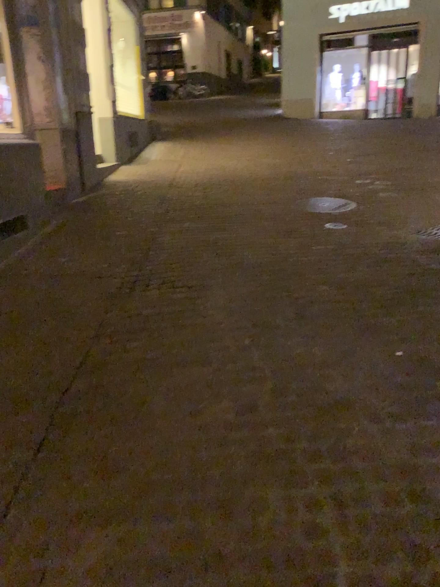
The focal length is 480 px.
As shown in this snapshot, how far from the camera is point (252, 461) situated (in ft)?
6.04

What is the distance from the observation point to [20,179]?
4520 mm

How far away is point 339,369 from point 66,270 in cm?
232

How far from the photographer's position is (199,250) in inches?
165

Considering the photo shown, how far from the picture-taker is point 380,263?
3.76 m

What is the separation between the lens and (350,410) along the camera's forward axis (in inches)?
83.4

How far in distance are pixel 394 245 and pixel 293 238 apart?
2.85 ft

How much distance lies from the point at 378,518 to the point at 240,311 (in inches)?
64.0

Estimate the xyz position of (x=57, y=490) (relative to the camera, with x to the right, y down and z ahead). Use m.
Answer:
(-0.58, 0.73, 1.74)

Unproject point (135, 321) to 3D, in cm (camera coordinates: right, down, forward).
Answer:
(-52, 21, 300)

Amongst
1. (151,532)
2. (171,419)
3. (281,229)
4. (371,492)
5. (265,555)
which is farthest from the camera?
(281,229)

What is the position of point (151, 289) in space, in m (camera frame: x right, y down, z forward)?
(-0.48, 0.01, 3.45)

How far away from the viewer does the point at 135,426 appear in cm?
205

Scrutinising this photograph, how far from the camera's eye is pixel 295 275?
3.58m

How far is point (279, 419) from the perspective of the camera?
6.78 ft

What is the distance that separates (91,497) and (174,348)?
1062mm

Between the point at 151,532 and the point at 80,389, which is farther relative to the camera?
the point at 80,389

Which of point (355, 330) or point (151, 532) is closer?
point (151, 532)

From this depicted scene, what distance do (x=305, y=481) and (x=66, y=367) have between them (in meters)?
1.39

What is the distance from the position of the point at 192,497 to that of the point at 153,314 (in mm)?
1538

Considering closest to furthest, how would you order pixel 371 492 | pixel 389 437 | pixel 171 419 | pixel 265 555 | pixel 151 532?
pixel 265 555 < pixel 151 532 < pixel 371 492 < pixel 389 437 < pixel 171 419

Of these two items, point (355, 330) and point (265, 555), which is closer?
point (265, 555)

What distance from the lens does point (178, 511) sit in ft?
5.35
